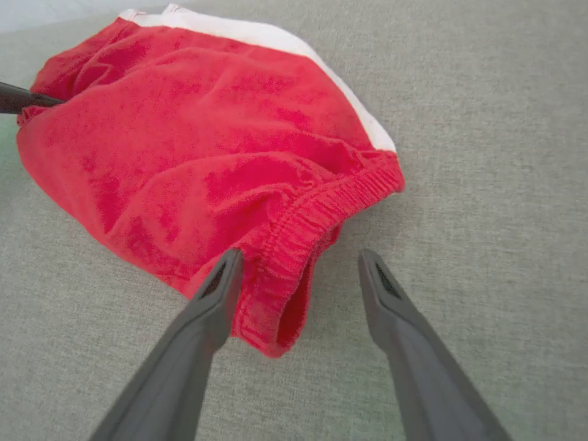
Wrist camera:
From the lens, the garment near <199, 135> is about 17.5 centimeters away.
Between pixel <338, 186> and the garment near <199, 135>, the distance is 9.2 centimeters.
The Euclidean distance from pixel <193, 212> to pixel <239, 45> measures 14.3 centimeters.
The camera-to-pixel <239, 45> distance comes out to 22.1 centimeters.
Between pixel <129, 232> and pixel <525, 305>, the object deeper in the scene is pixel <129, 232>.
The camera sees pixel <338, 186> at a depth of 13.0 centimeters.
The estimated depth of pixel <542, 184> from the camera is 14.2 centimeters.
